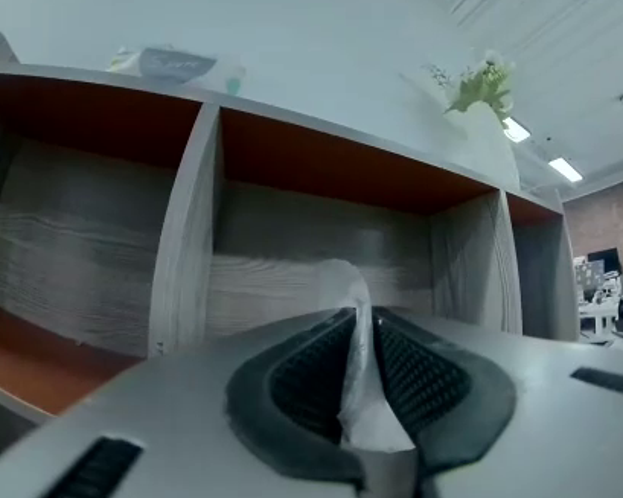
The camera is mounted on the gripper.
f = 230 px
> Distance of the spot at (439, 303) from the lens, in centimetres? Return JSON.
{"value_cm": 30.2}
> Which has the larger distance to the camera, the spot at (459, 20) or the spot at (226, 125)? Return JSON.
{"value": "spot at (459, 20)"}
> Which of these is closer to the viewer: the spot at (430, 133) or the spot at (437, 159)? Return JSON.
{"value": "spot at (437, 159)"}
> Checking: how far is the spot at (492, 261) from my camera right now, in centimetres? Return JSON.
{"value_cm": 22.0}
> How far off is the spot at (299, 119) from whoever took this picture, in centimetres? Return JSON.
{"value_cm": 14.3}
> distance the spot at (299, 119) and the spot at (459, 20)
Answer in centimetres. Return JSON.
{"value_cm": 180.0}
